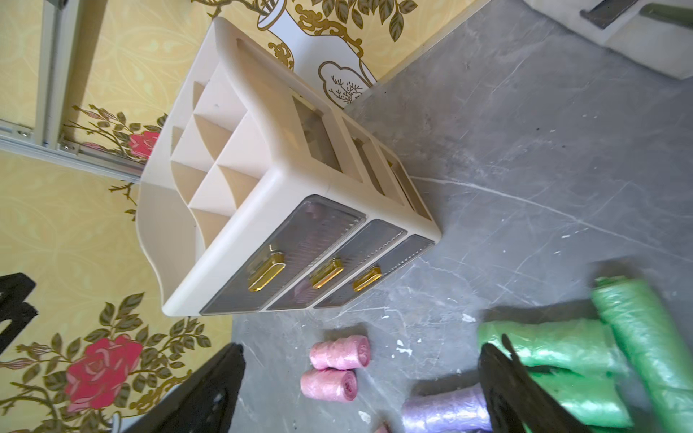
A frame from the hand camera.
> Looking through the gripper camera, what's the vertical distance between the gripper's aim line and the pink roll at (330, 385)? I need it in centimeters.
28.1 cm down
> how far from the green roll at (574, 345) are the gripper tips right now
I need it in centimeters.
approximately 22.8 cm
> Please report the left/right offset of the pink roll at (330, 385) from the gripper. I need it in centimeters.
3.6 cm to the left
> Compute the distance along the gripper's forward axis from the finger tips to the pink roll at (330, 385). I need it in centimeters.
approximately 15.6 cm
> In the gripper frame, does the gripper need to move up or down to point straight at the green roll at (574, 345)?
down
